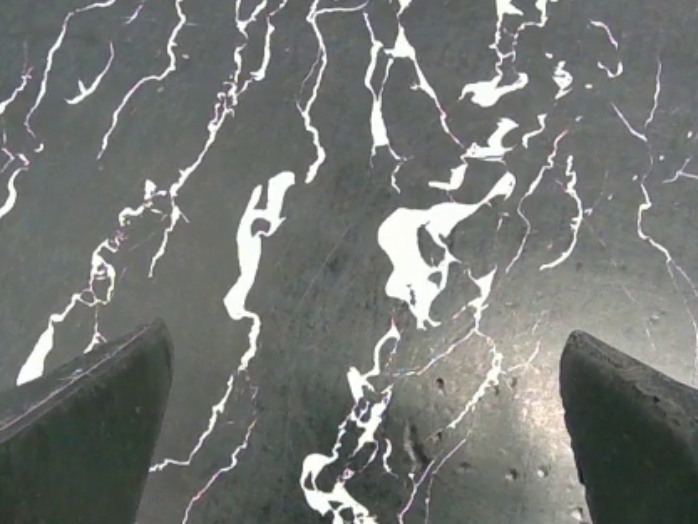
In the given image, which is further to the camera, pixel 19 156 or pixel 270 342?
pixel 19 156

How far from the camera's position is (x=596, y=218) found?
0.209 metres

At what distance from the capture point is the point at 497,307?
20.5cm

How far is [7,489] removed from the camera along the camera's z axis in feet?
0.284

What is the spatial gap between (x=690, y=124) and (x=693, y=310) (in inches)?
2.47

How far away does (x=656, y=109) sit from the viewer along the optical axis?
0.216 m

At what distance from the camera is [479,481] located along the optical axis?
0.193m

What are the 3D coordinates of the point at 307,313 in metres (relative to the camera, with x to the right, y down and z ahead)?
(-0.013, 0.017, 0.211)

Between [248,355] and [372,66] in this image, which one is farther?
[372,66]

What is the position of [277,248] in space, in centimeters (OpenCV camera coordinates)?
(-2.4, -0.4, 21.8)

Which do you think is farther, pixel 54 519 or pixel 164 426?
pixel 164 426

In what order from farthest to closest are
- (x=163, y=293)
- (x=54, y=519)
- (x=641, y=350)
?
(x=163, y=293), (x=641, y=350), (x=54, y=519)

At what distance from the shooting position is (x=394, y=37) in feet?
0.766

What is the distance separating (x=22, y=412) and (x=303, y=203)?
13.5 centimetres

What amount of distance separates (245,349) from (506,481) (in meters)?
0.089

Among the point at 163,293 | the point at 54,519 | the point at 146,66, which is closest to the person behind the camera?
the point at 54,519

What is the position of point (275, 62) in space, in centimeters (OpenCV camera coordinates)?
(-2.6, -7.1, 23.6)

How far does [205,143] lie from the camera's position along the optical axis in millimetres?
231

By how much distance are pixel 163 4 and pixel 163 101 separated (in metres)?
0.041

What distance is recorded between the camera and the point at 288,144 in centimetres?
22.7

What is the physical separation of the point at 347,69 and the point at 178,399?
12.6 cm

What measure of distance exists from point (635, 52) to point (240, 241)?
15.0 centimetres

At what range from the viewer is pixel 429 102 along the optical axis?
0.740ft
